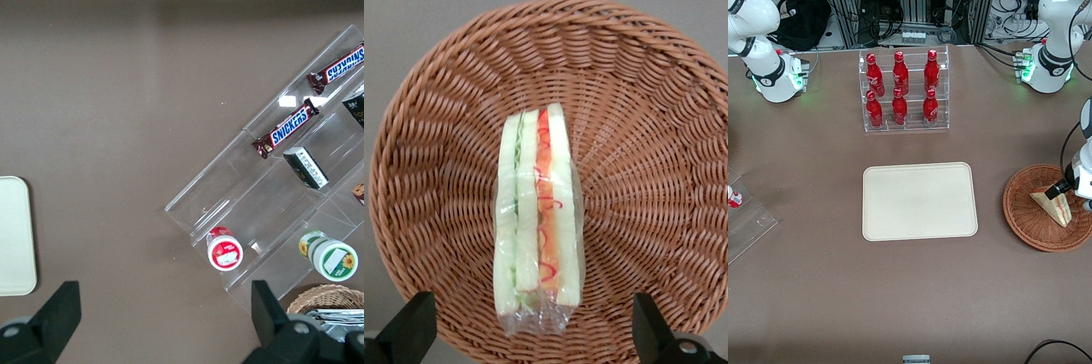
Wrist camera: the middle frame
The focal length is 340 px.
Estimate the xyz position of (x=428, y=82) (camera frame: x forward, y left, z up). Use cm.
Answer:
(24.1, 8.2, 7.0)

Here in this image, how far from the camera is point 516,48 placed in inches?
9.74

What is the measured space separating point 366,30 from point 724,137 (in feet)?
0.985

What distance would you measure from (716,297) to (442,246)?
23.0cm

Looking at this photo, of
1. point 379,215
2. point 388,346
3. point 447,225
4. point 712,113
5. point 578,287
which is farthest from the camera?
point 447,225

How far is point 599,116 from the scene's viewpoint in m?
0.272

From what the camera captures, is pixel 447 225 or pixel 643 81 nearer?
pixel 643 81

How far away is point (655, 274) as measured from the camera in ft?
0.956

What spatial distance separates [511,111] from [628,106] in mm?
96

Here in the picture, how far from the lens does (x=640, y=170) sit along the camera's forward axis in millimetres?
274

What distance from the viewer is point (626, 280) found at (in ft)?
0.968

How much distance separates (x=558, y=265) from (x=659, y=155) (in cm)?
13.9

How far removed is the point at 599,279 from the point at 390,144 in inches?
8.01

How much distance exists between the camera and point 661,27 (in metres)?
0.217

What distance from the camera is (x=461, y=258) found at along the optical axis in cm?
30.9

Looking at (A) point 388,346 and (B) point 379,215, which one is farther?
(B) point 379,215

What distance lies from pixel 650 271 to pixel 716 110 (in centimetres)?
14.7

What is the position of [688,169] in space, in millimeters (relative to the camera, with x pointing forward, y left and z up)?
(276, -120, 10)

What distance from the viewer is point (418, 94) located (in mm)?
244

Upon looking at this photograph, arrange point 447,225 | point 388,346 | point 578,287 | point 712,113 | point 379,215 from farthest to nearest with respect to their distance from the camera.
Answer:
point 447,225 > point 379,215 > point 712,113 > point 578,287 > point 388,346

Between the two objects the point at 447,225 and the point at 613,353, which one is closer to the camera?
the point at 613,353

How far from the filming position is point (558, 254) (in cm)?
19.1

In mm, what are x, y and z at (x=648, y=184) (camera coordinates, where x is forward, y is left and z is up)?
(276, -85, -2)
